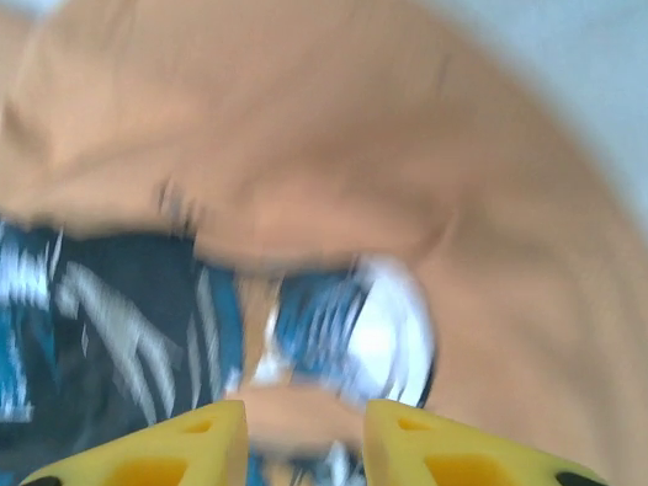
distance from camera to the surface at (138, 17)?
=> Its depth is about 16.2 cm.
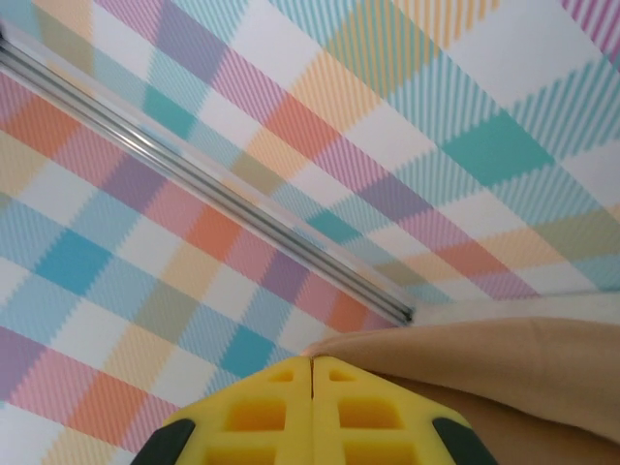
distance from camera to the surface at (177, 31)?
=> Its depth is about 46.3 cm.
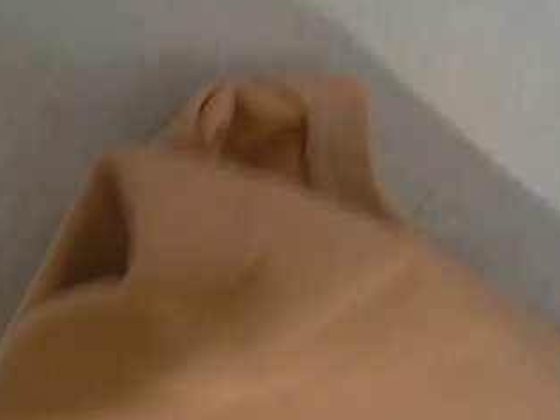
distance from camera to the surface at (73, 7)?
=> Its depth is about 10.2 cm.
